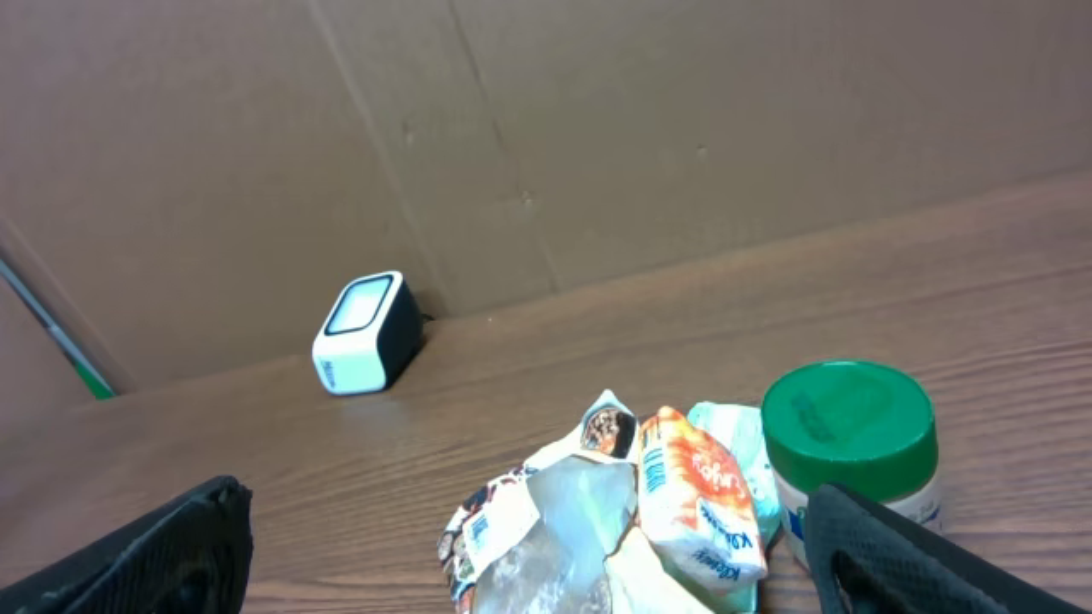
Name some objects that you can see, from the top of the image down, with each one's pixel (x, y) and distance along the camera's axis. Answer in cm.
1. white and black cube device: [372, 330], 58.0 cm
2. jar with green lid: [867, 428], 21.9 cm
3. orange and white packet: [695, 502], 24.5 cm
4. crumpled plastic snack wrapper: [586, 507], 28.2 cm
5. crumpled plastic snack wrapper: [502, 512], 32.1 cm

